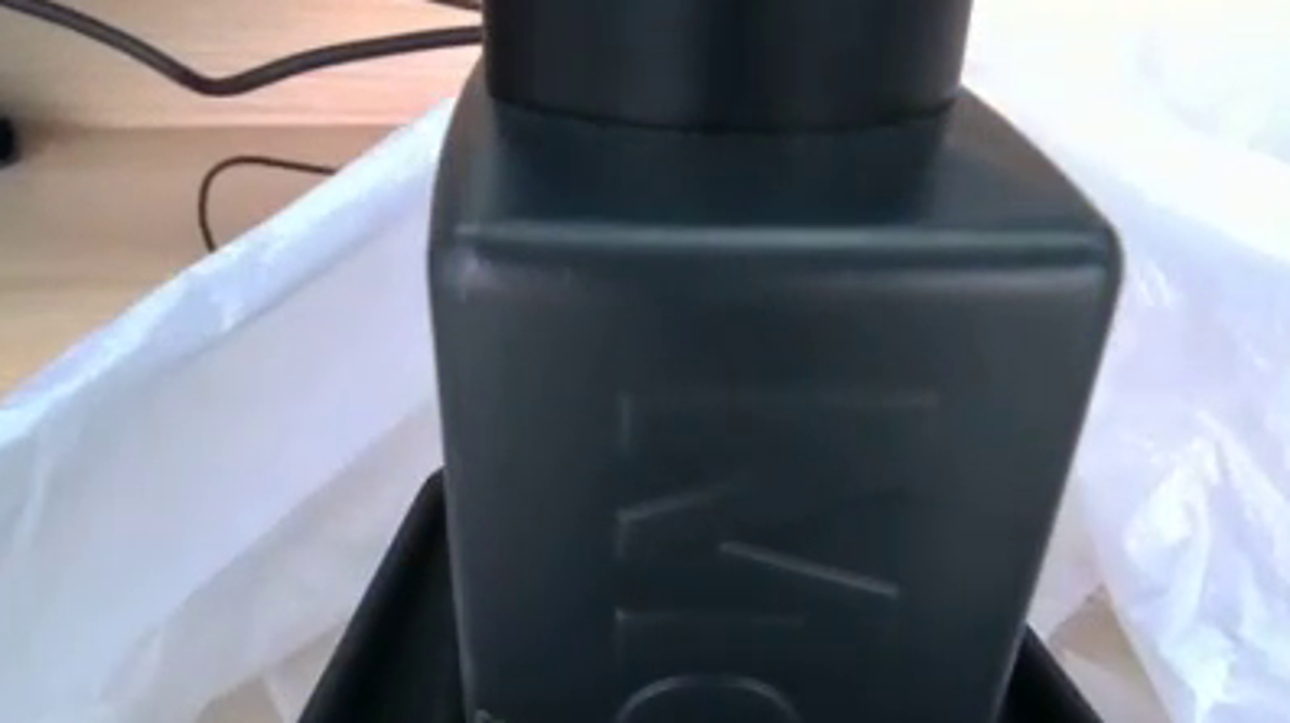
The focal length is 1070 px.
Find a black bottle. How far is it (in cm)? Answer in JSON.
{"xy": [773, 268], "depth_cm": 5.3}
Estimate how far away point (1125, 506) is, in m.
0.151
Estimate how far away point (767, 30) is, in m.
0.058
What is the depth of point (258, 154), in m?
0.415
